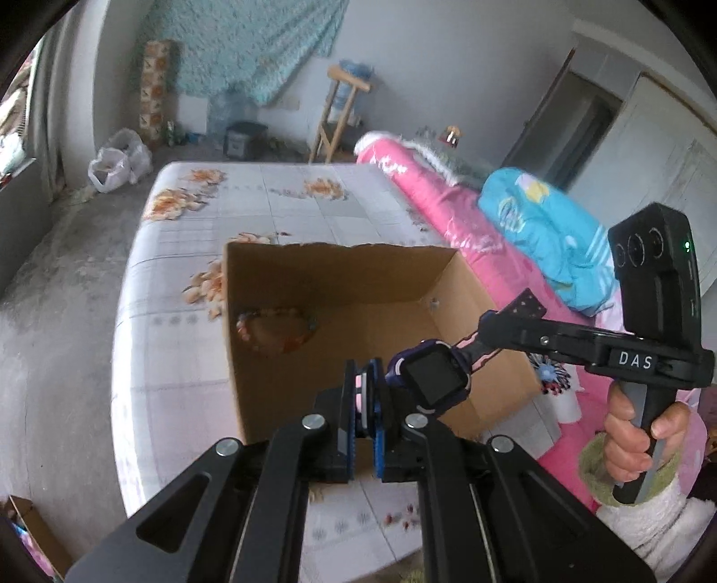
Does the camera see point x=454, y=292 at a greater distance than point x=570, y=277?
no
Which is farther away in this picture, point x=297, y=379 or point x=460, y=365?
point x=297, y=379
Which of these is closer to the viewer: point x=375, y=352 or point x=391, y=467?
point x=391, y=467
